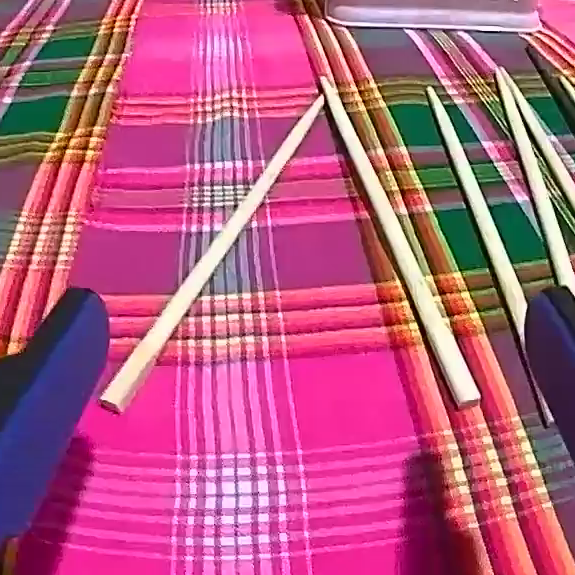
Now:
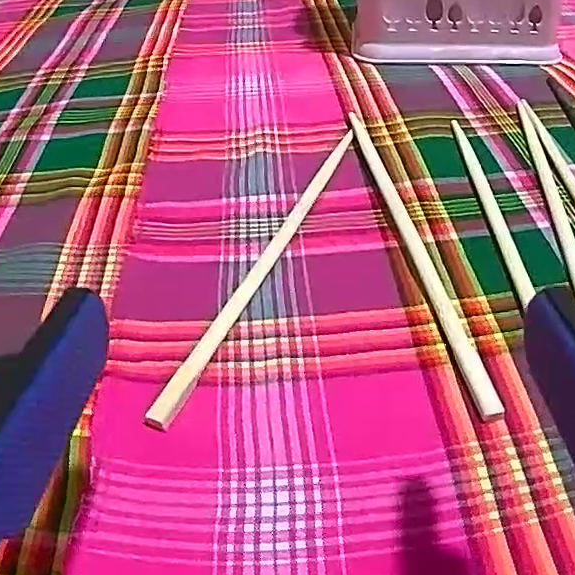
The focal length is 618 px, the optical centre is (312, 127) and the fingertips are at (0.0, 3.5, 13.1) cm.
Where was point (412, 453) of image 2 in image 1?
[383, 441]
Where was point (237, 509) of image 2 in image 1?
[196, 500]
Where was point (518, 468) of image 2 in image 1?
[495, 459]
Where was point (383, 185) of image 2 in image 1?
[354, 152]
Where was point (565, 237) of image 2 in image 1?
[544, 212]
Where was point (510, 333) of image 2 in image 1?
[486, 313]
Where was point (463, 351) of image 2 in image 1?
[437, 332]
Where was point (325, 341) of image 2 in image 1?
[291, 318]
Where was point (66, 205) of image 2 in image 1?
[25, 171]
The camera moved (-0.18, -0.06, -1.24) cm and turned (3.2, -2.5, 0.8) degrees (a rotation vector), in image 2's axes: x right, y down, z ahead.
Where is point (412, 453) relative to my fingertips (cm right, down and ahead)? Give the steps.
In image 1: (383, 441)
Lens distortion: too large to triangulate
Depth ≈ 15.5 cm
Right of the camera ≈ 2.8 cm
Down from the camera ≈ 9.2 cm
Offset = (right, down, depth) - fingertips = (2.8, 9.2, 15.5) - (0.0, 3.5, 13.1) = (2.8, 5.7, 2.4) cm
Would closing now pinch that exact spot? no
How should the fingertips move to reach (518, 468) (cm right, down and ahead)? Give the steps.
In image 1: (495, 459)
Lens distortion: too large to triangulate
Depth ≈ 14.7 cm
Right of the camera ≈ 5.8 cm
Down from the camera ≈ 9.6 cm
Offset = (right, down, depth) - fingertips = (5.8, 9.6, 14.7) - (0.0, 3.5, 13.1) = (5.8, 6.1, 1.6) cm
Would closing now pinch that exact spot? no
